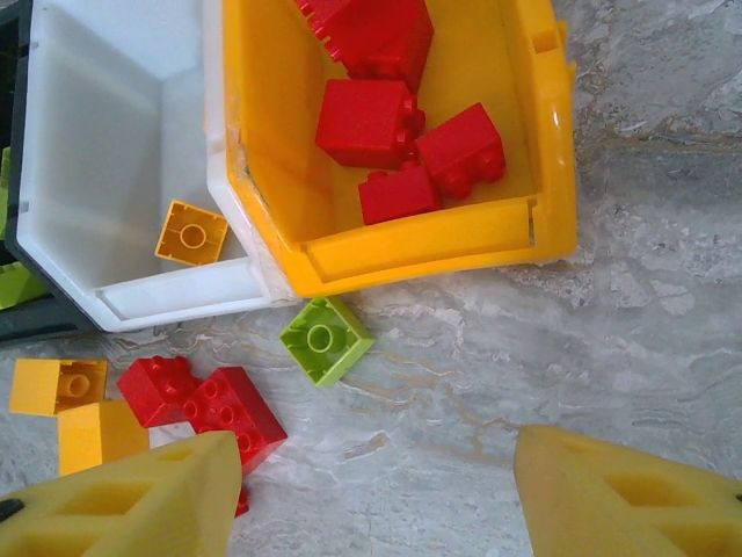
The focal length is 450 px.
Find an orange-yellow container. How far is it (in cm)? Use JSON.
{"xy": [441, 248], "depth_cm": 18.1}
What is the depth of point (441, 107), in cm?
22.7
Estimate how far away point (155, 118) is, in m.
0.29
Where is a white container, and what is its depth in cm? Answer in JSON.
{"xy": [106, 139], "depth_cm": 25.5}
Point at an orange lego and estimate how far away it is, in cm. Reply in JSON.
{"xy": [191, 232], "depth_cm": 24.8}
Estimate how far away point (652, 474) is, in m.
0.07
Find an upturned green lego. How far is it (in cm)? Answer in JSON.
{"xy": [326, 337], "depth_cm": 22.1}
